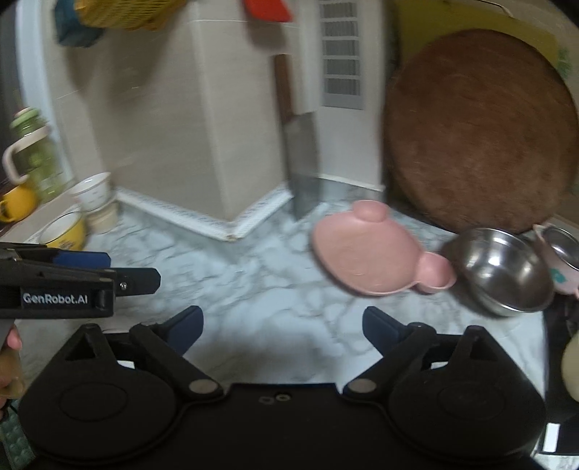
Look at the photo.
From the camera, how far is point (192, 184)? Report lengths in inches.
15.2 in
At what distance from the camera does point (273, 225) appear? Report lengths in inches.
18.3 in
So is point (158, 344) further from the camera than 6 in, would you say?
no
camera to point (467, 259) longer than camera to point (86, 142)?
no
